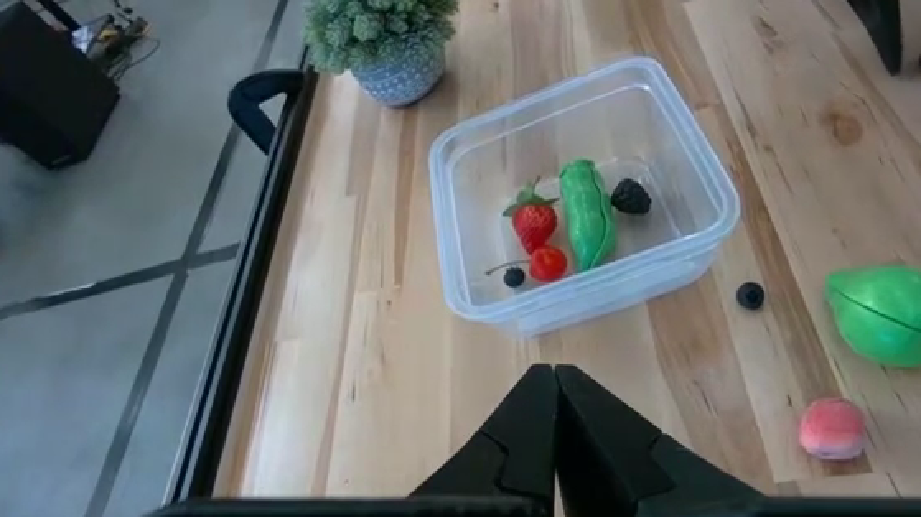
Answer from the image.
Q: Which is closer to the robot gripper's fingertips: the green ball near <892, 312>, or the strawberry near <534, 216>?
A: green ball
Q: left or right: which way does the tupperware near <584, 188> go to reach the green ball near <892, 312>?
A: right
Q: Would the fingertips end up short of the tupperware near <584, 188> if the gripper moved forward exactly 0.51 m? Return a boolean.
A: false
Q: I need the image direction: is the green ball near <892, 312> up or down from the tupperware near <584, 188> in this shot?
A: down
